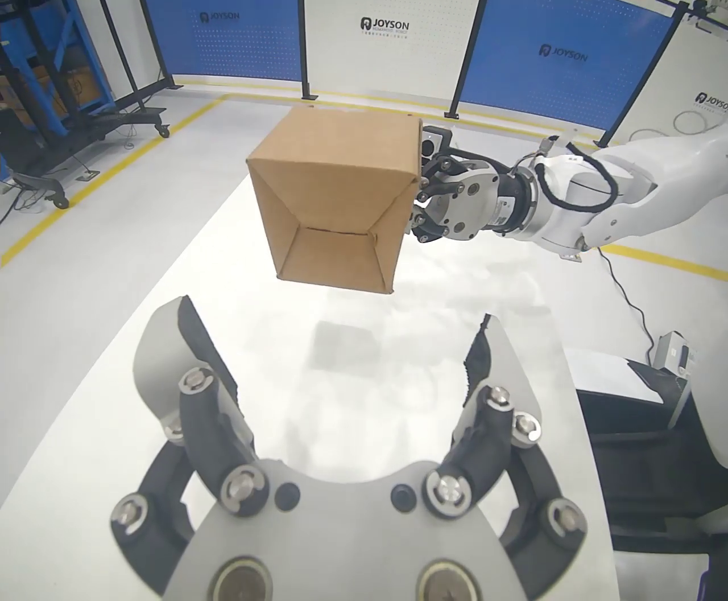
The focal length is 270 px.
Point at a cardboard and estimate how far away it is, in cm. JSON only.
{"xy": [334, 178], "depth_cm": 12.6}
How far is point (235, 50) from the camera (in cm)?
244.2
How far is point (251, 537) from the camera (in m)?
0.05
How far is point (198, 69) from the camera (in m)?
2.62
